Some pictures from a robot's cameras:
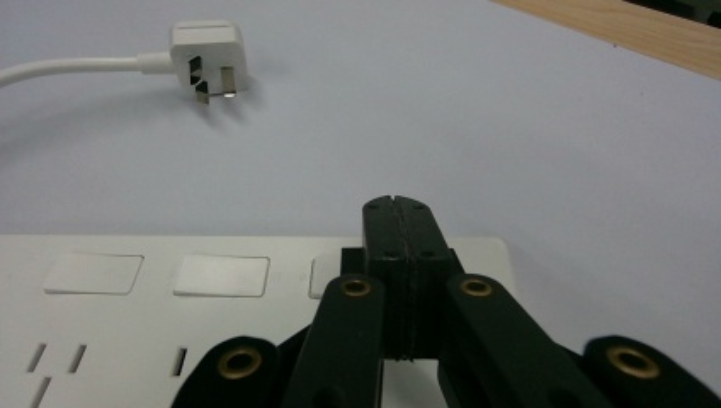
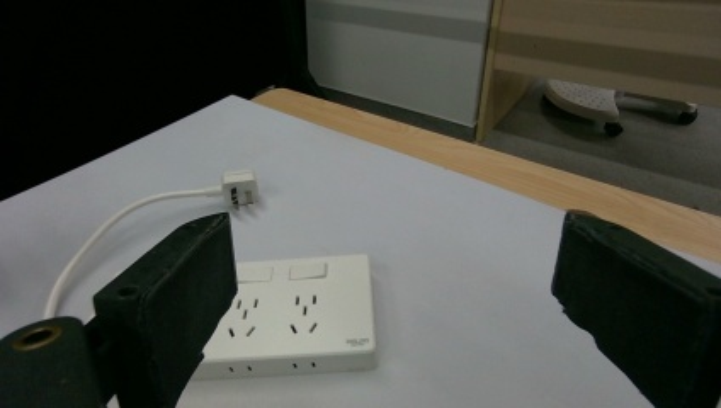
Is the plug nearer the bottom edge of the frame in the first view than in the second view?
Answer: no
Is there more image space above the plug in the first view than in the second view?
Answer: no
